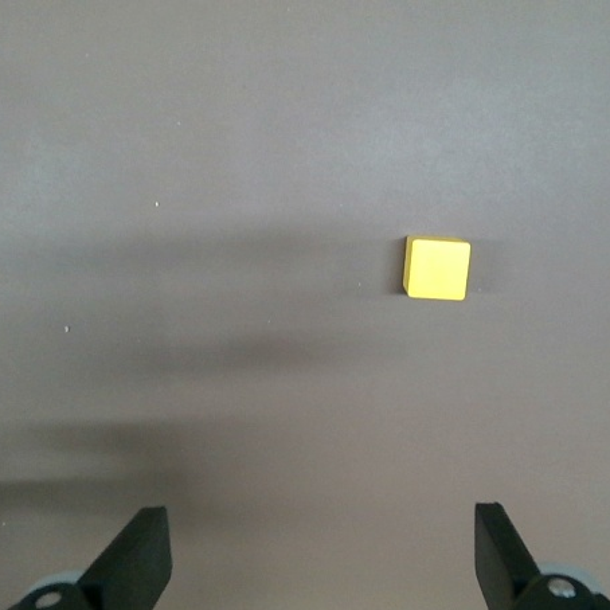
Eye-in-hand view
How wide is the cube, for grasping purposes? Tell me briefly. Around 5.6 cm across.
What's the depth of the cube in this frame? Tell me briefly. Looks like 44.2 cm.
